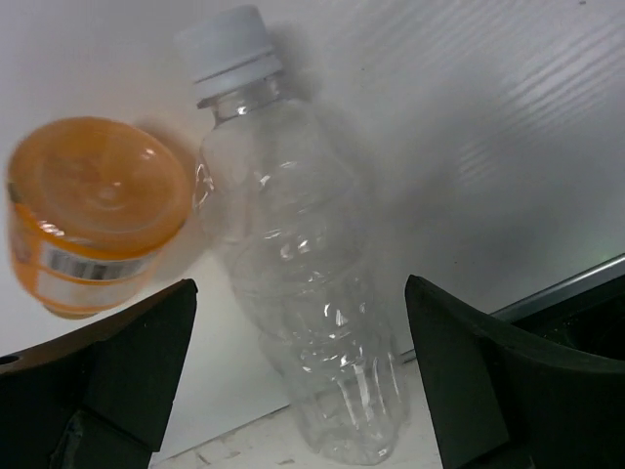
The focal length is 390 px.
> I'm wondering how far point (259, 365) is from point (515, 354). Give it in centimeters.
Around 21.3 centimeters.
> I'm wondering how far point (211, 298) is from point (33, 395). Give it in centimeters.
Around 17.5 centimeters.
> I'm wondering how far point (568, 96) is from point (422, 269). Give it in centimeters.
Around 9.8 centimeters.
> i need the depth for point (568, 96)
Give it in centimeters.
Around 14.7 centimeters.
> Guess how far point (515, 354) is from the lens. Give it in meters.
Around 0.076 meters.
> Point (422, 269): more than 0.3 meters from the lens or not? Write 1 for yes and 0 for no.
0
